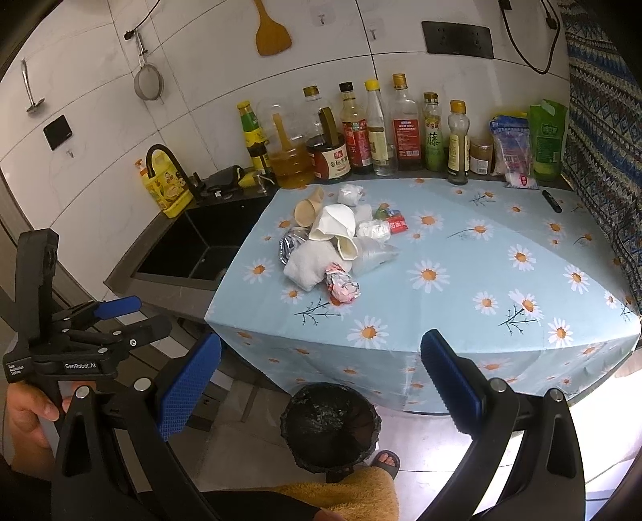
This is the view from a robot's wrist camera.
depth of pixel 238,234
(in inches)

I'd estimate 32.0 inches.

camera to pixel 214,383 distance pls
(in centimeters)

I'd estimate 107.3 centimeters.

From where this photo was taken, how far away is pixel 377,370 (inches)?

Its depth is about 14.5 inches.

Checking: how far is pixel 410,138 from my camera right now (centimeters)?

Roughly 50.8 centimeters from the viewpoint.

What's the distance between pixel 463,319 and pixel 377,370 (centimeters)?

approx 16.1 centimeters

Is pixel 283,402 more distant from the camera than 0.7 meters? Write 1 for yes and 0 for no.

1

